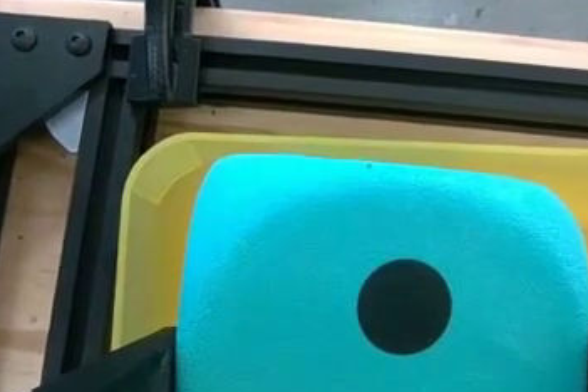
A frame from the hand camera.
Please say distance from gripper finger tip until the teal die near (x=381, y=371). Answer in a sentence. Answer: The teal die near (x=381, y=371) sits 0.5 in from the gripper's fingertips.
